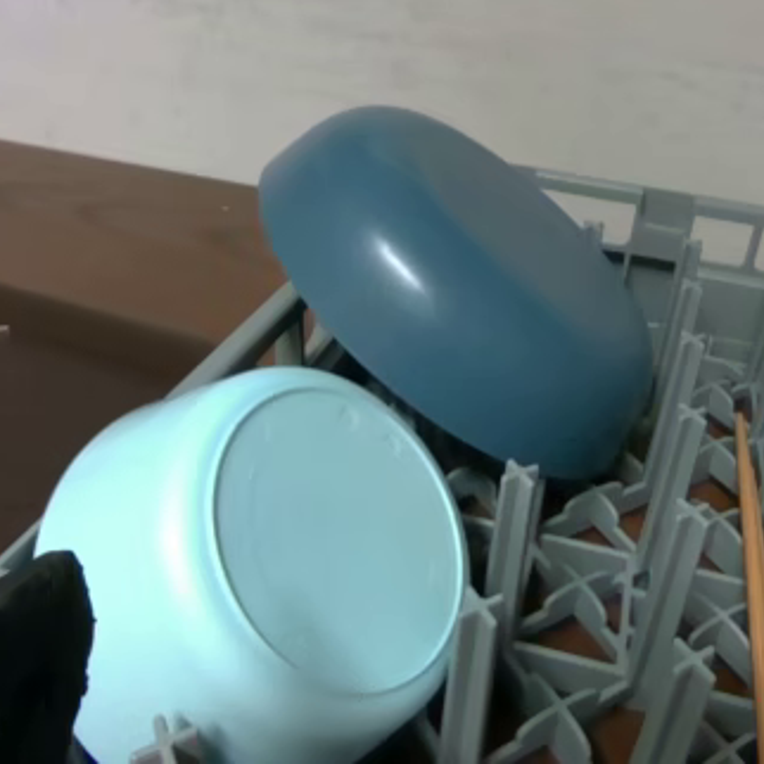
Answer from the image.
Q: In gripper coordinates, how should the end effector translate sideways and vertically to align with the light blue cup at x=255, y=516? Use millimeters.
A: left 57 millimeters, down 44 millimeters
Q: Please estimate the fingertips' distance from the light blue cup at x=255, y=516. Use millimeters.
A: approx. 104 millimeters
